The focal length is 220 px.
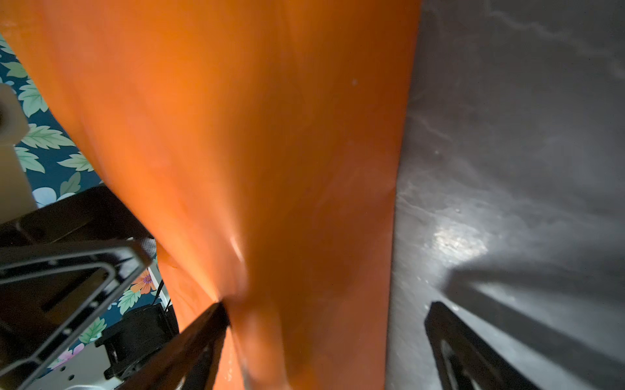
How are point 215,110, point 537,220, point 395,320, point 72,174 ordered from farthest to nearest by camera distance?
point 72,174, point 395,320, point 537,220, point 215,110

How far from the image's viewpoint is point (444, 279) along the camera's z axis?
103 mm

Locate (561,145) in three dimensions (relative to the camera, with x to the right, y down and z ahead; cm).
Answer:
(7.1, -1.2, 6.5)

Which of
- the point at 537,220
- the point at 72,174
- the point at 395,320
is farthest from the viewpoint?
the point at 72,174

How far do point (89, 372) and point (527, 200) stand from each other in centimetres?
52.0

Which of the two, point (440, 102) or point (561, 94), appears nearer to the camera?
point (561, 94)

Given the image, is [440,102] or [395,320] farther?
[395,320]

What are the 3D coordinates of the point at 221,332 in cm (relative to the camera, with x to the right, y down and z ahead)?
(-4.3, 5.5, 8.8)

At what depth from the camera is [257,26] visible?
0.045 m

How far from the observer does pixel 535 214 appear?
0.074 metres

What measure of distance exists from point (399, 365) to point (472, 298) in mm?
77

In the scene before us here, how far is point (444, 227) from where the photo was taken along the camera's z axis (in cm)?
9.6

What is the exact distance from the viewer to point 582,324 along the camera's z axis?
74mm

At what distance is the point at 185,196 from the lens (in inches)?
2.69

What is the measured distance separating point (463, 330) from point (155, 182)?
0.371 ft

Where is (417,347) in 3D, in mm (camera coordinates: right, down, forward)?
(52, 86, 126)

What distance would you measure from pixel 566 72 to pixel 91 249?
175 mm

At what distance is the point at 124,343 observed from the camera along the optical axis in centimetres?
33.6

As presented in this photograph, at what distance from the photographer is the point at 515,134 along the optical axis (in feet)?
0.235

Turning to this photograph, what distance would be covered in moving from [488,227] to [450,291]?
0.037 meters

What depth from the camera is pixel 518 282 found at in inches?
3.29

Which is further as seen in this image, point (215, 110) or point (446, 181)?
point (446, 181)

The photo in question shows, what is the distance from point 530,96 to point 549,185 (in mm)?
28
